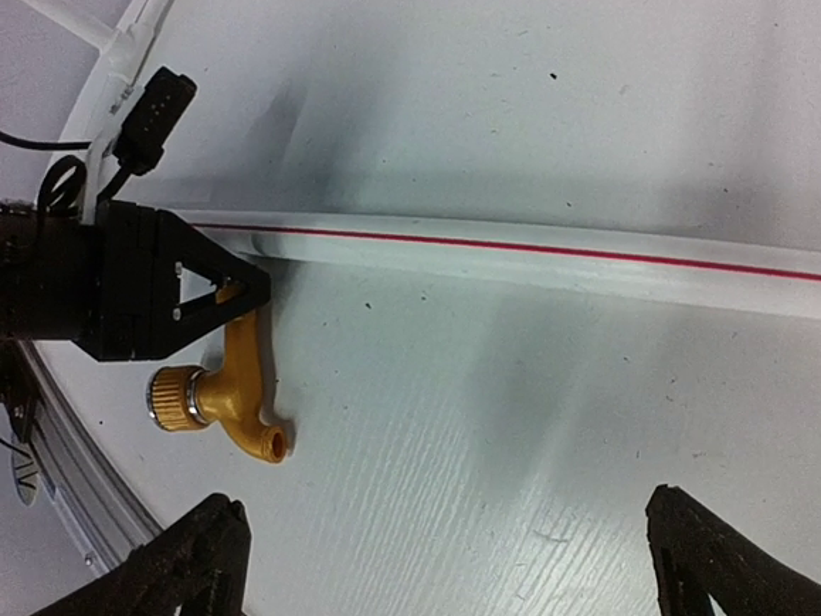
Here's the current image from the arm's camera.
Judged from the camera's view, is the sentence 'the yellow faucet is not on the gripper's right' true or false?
true
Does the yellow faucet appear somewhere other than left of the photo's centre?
no
